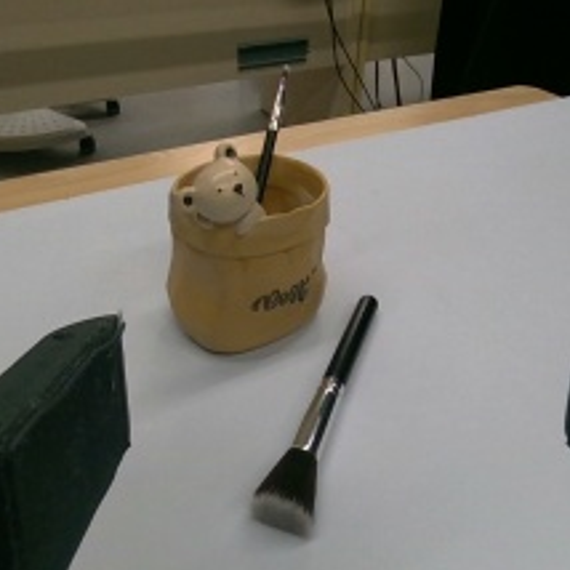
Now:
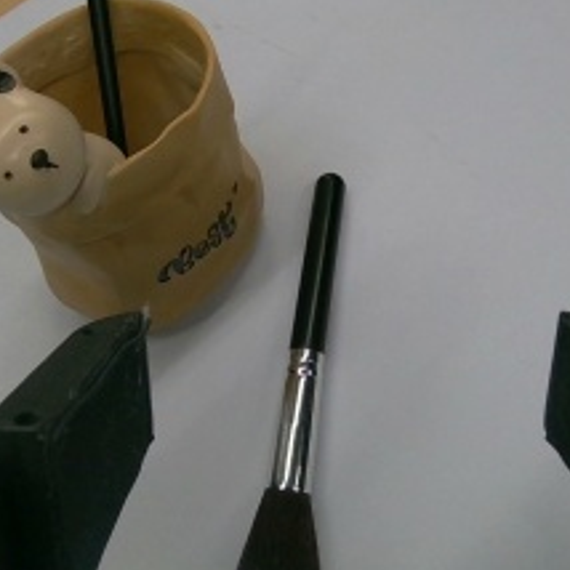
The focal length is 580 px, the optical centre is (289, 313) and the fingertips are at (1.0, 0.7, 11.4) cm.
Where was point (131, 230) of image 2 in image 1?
[254, 260]
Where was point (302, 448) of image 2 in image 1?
[320, 430]
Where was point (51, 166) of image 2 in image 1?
[241, 194]
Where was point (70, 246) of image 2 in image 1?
[215, 259]
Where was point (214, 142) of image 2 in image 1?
[314, 231]
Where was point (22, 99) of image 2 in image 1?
[236, 163]
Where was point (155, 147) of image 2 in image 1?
[287, 216]
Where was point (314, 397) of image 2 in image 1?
[334, 405]
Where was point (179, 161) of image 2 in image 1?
[296, 229]
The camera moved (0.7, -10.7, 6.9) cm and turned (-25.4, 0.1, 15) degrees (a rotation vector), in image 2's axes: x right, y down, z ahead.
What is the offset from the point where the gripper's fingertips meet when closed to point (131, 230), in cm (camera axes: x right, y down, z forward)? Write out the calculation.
Same point in image 1: (254, 260)
Lens distortion: small
With the camera's turn undone = (254, 260) rotated by (25.4, -0.1, -15) degrees = (196, -13)
Shift in y = -13 - 230 = -243 px
Pixels from centre = -13 - 313 = -326 px
Depth = (focal length · move down - pixels from centre · move ahead) / shift = (580 · (-10.7) - (-326) · 6.9) / (-243) = (-6206 - (-2249.4)) / (-243) = -3956.6 / (-243) = 16.3 cm
Right of the camera = (x - centre x) · depth / focal length = (131 - 289) · 16.3 / 580 = -4.4 cm
Down from the camera = (y - centre y) · depth / focal length = (230 - 313) · 16.3 / 580 = -2.3 cm
From the fingertips = (right, down, depth) - fingertips = (-4.4, -2.3, 16.3) - (1.0, 0.7, 11.4) = (-5.4, -3.0, 4.9) cm
If I closed now, would that point be between the fingertips? no
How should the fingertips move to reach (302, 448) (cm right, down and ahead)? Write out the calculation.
Same point in image 1: (320, 430)
Lens distortion: small
With the camera's turn undone = (320, 430) rotated by (25.4, -0.1, -15) degrees = (315, 159)
Shift in y = 159 - 448 = -289 px
Pixels from centre = 159 - 313 = -154 px
Depth = (focal length · move down - pixels from centre · move ahead) / shift = (580 · (-10.7) - (-154) · 6.9) / (-289) = (-6206 - (-1062.6)) / (-289) = -5143.4 / (-289) = 17.8 cm
Right of the camera = (x - centre x) · depth / focal length = (302 - 289) · 17.8 / 580 = 0.4 cm
Down from the camera = (y - centre y) · depth / focal length = (448 - 313) · 17.8 / 580 = 4.1 cm
From the fingertips = (right, down, depth) - fingertips = (0.4, 4.1, 17.8) - (1.0, 0.7, 11.4) = (-0.6, 3.4, 6.4) cm
If I closed now, would that point be between the fingertips? no
